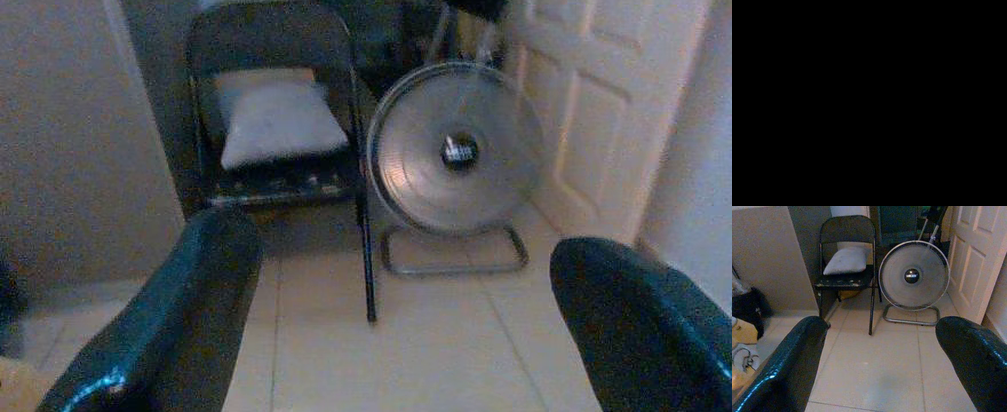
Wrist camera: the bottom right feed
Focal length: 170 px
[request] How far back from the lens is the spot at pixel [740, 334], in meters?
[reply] 0.795 meters.
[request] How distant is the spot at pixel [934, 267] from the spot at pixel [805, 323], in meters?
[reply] 1.091 meters.
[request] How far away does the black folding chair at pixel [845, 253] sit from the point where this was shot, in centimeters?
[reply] 108.9 centimeters.
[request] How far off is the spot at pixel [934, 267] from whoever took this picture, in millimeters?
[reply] 1057 millimeters.
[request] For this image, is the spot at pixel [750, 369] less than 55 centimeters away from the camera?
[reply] No.
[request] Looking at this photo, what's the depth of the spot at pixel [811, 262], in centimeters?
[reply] 113.3 centimeters.
